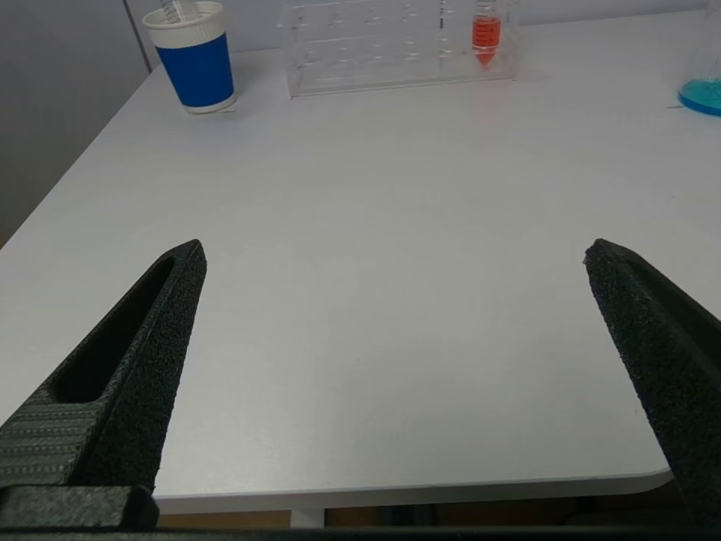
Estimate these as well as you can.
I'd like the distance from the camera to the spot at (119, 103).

744 millimetres

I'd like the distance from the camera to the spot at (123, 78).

717 millimetres

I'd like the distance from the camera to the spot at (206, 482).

215 millimetres

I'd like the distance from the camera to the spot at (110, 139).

496 millimetres

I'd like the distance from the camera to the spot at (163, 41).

461 millimetres

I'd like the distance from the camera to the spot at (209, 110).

514 millimetres

